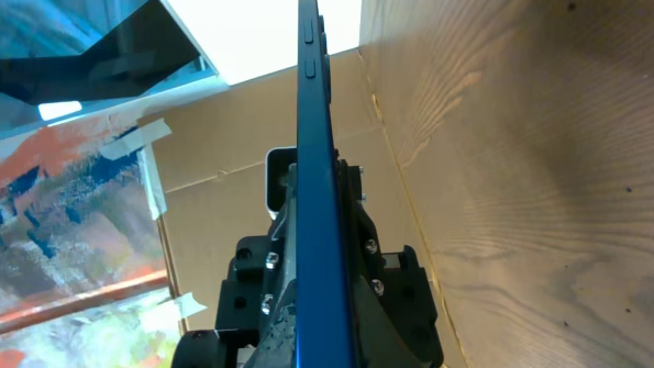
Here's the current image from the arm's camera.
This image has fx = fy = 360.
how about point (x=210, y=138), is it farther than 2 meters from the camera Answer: Nope
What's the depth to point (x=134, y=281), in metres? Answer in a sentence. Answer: The depth is 0.802 meters.
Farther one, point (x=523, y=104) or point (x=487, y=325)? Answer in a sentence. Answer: That's point (x=487, y=325).
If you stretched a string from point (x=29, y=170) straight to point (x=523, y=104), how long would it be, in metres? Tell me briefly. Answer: Straight line: 1.060 meters.
